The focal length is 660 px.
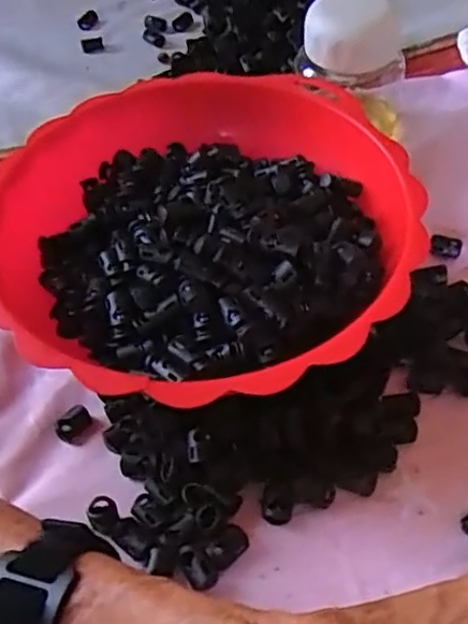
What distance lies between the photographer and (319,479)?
33.3 cm

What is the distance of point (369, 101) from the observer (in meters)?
0.506

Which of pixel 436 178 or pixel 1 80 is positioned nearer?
pixel 436 178

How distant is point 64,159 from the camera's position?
1.376 ft

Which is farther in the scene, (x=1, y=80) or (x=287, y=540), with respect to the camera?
(x=1, y=80)

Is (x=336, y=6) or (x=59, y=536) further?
(x=336, y=6)

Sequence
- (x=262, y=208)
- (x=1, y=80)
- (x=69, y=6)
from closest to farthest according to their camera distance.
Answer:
(x=262, y=208), (x=1, y=80), (x=69, y=6)

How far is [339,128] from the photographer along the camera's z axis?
41.0cm

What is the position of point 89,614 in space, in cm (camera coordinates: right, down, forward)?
(-5.1, 10.6, 23.6)

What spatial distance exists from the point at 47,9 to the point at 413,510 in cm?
56.1

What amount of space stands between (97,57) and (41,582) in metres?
0.475

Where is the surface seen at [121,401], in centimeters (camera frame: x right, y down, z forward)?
(-6.1, 4.9, 36.5)

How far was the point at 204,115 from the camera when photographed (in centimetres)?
43.4

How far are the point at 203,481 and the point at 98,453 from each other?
6.4 centimetres

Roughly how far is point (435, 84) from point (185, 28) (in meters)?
0.231

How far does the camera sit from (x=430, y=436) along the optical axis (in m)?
0.349

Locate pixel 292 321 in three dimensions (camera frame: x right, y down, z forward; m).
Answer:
(0.030, 0.005, 0.342)

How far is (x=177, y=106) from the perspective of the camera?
43.3 cm

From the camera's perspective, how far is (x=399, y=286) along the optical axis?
0.328 m

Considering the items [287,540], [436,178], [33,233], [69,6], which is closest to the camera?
[287,540]

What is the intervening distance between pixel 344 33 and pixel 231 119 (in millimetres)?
90

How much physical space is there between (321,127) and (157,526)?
0.844ft

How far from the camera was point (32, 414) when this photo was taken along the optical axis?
372 mm
